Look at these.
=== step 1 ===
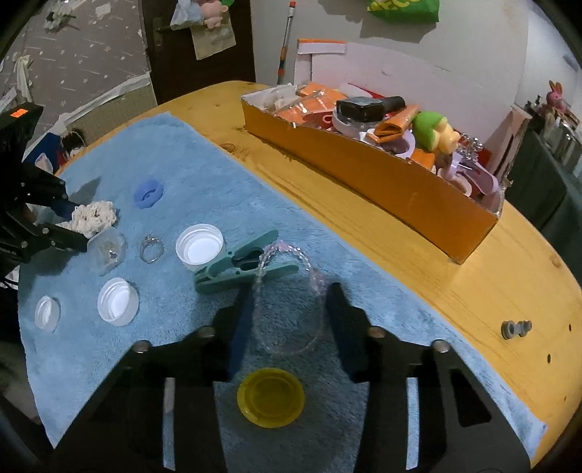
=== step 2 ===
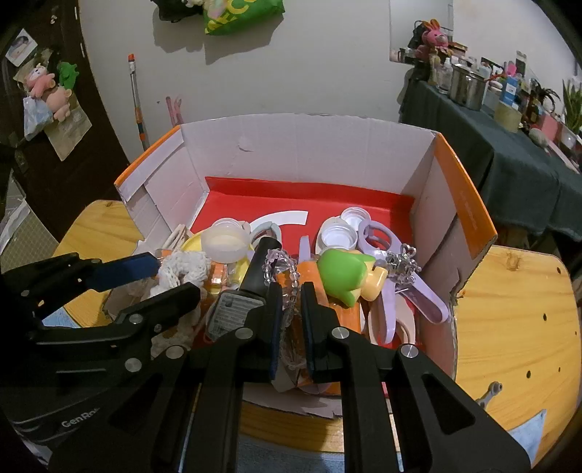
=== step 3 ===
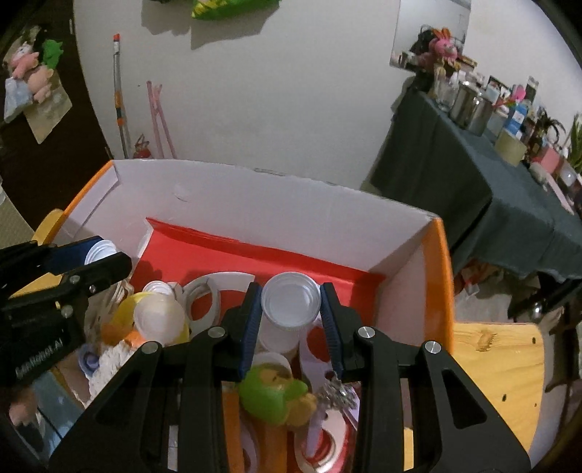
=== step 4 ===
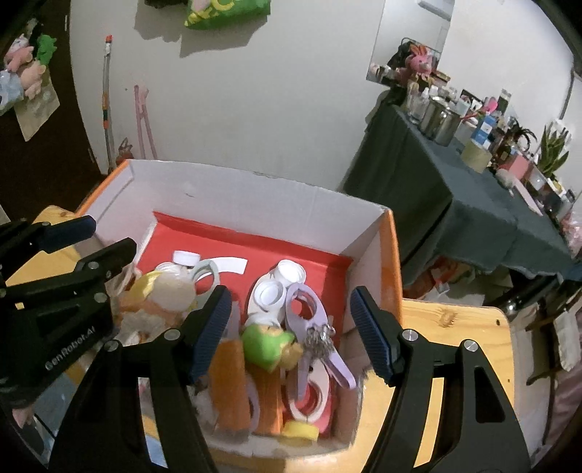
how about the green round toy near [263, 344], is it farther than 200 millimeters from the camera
no
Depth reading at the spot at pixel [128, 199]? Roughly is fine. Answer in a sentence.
From where the picture was taken, the spot at pixel [128, 199] is about 211 millimeters away.
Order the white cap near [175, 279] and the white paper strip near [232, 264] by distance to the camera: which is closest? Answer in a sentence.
For the white cap near [175, 279] versus the white paper strip near [232, 264], closer to the camera is the white cap.
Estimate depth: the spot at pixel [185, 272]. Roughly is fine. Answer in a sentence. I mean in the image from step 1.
The distance from the camera to the spot at pixel [185, 272] comes out to 135 millimeters.
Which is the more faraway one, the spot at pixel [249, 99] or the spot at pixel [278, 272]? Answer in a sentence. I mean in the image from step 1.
Comparing how far the spot at pixel [249, 99] and the spot at pixel [278, 272] are from the camera, the farther is the spot at pixel [249, 99].
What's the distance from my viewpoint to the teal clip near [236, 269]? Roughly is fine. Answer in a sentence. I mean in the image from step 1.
Seen from the camera, the teal clip near [236, 269] lies at a depth of 123 millimeters.
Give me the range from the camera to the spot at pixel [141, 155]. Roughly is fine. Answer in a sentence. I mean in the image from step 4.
Judging by eye, the spot at pixel [141, 155] is 1140 millimeters from the camera.
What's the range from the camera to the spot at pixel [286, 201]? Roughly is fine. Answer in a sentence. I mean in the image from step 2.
The spot at pixel [286, 201] has a depth from the camera of 268 millimeters.
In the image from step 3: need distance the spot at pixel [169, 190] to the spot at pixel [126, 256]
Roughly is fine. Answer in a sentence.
Taking depth into account, the spot at pixel [169, 190] and the spot at pixel [126, 256] are 77 millimeters apart.
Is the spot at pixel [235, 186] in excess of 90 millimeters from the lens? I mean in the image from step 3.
yes
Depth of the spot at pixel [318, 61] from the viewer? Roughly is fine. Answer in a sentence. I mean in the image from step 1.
Relative to the camera, the spot at pixel [318, 61] sits at a depth of 258 millimeters.
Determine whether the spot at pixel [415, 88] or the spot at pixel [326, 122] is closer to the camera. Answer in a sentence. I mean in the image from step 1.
From the camera's viewpoint, the closer of the spot at pixel [415, 88] and the spot at pixel [326, 122] is the spot at pixel [326, 122].
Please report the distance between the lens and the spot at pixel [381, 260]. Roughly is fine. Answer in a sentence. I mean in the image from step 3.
Along the camera's viewing axis, the spot at pixel [381, 260] is 174 millimeters out.
